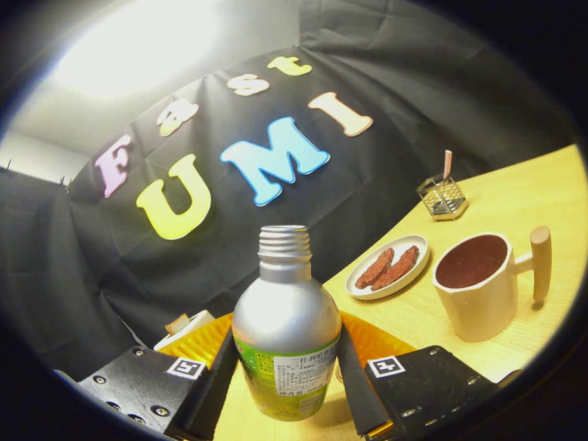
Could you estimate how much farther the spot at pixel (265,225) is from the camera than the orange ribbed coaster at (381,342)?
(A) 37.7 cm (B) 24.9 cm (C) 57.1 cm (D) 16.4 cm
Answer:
(C)
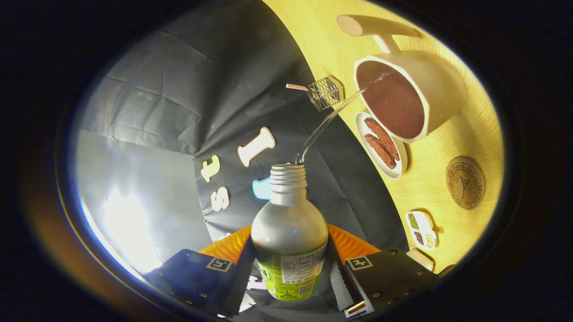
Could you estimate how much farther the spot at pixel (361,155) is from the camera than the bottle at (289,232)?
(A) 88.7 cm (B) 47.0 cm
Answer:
(B)
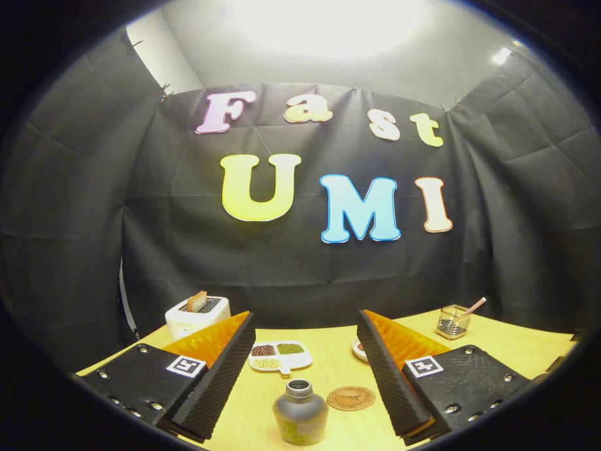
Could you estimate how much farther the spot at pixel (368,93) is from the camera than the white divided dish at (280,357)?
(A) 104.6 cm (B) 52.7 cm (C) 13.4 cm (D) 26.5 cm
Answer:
(B)
